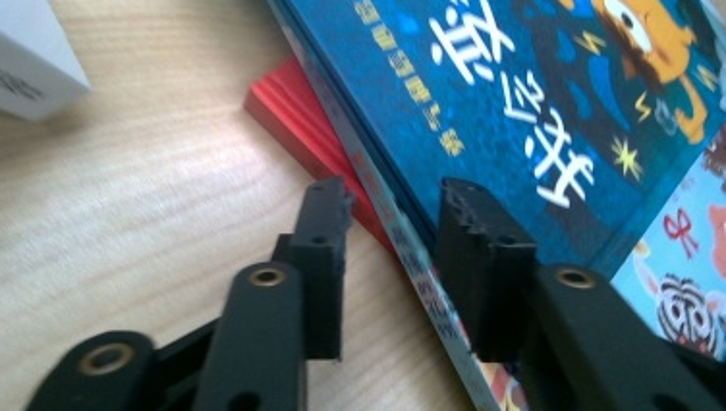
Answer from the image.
<question>Depth to the red book at (298, 120), please.</question>
<answer>roughly 0.124 m</answer>
<question>In this picture, how far from the camera is the spot at (263, 58)?</question>
<answer>roughly 0.137 m</answer>
<question>Which object has the greater depth, the spot at (642, 103) or the spot at (267, 253)?</question>
<answer>the spot at (642, 103)</answer>
<question>Tell me which of the spot at (574, 184) and the spot at (325, 386) sits nearer to the lens.</question>
<answer>the spot at (325, 386)</answer>
